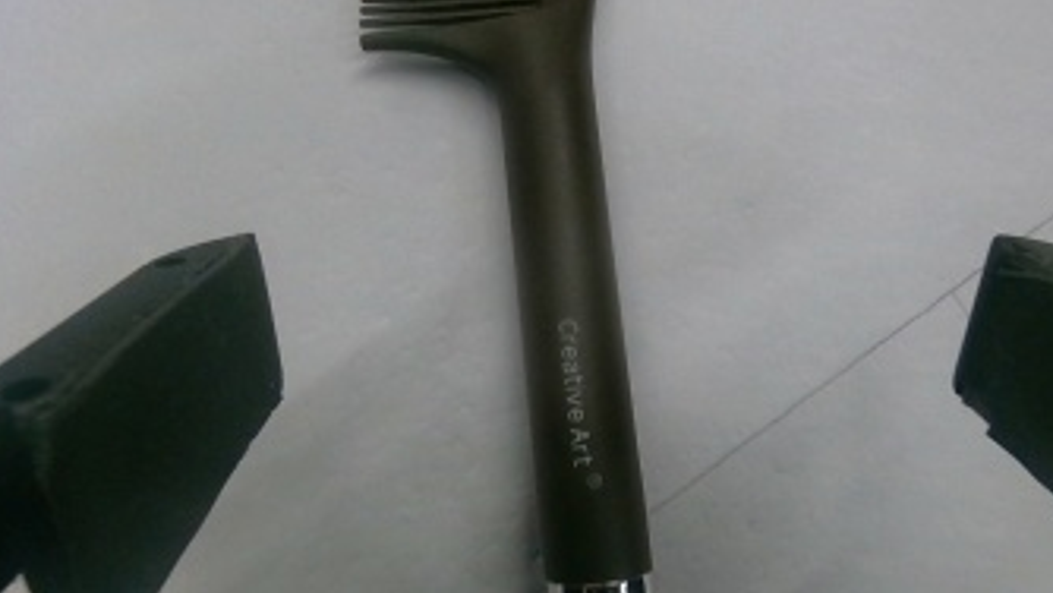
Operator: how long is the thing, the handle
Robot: 9.8 cm
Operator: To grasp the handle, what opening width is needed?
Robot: 1.7 cm
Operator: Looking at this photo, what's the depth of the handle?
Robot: 11.8 cm
